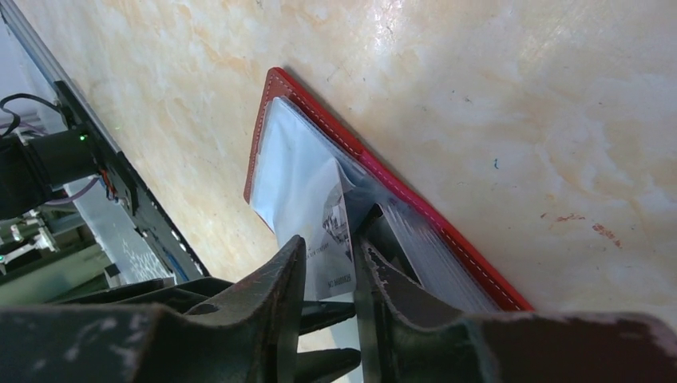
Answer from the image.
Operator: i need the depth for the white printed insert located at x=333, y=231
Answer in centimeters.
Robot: 14.4
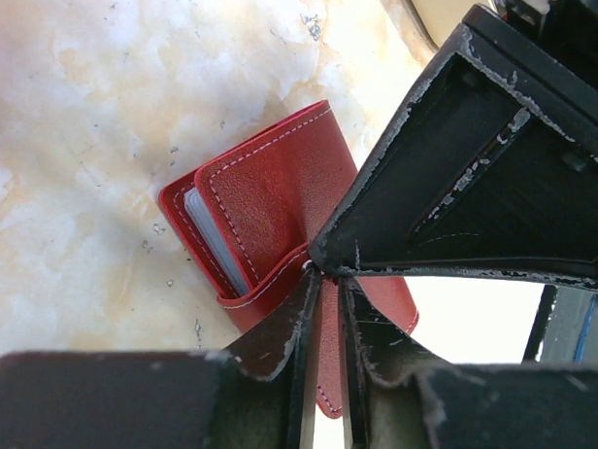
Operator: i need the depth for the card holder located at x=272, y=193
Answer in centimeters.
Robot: 14.0
